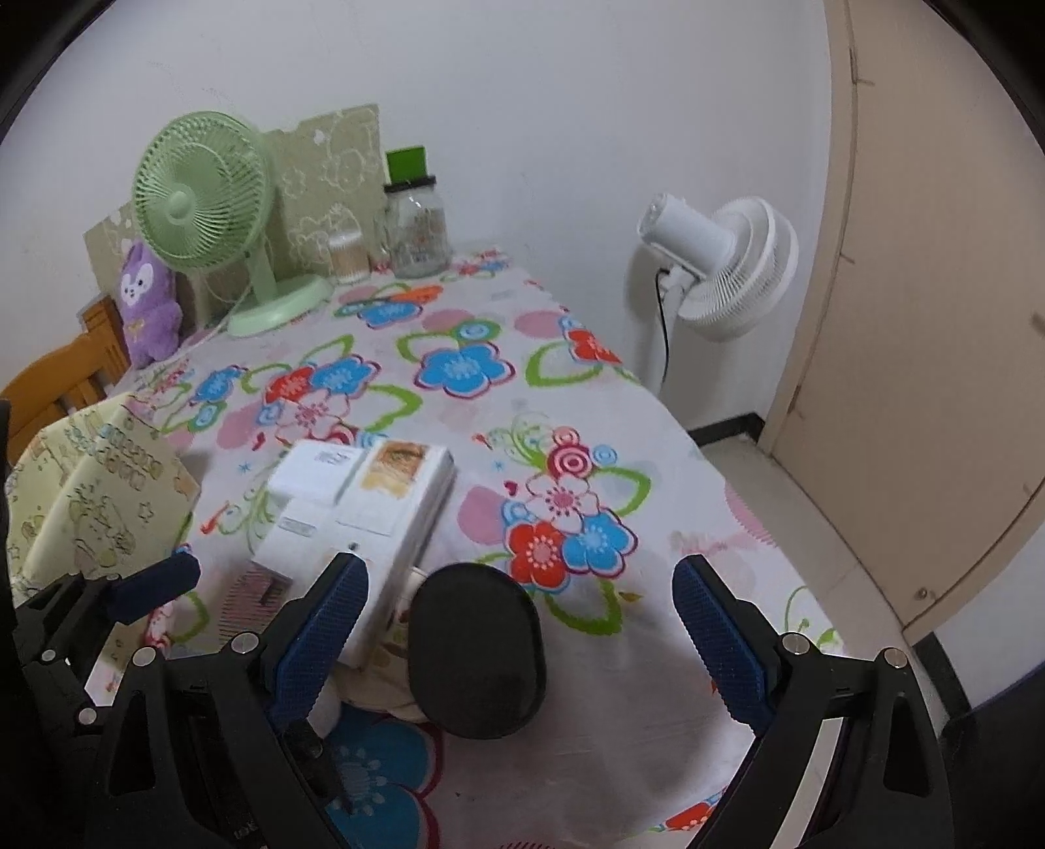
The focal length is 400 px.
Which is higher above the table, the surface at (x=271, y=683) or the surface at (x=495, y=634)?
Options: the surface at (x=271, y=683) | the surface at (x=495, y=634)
the surface at (x=271, y=683)
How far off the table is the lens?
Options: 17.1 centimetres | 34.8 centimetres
17.1 centimetres
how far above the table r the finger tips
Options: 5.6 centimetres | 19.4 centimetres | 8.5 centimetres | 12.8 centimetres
5.6 centimetres
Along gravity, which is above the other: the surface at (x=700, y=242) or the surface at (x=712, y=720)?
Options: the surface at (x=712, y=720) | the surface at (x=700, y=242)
the surface at (x=700, y=242)
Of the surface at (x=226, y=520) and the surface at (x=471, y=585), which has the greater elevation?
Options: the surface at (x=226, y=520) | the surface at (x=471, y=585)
the surface at (x=471, y=585)
